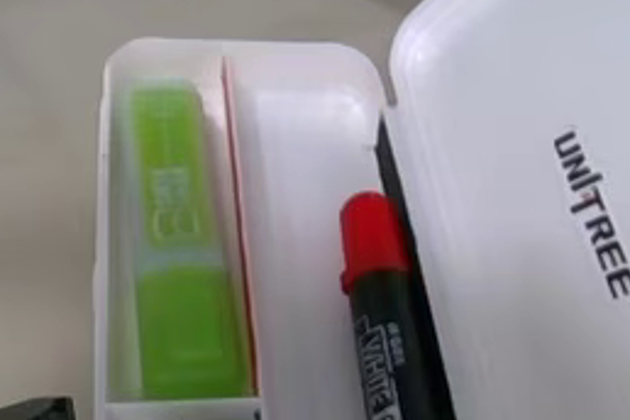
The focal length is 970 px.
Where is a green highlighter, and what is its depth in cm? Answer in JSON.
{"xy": [189, 325], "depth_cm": 24.1}
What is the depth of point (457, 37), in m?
0.30
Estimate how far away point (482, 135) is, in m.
0.27
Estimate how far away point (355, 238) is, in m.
0.27
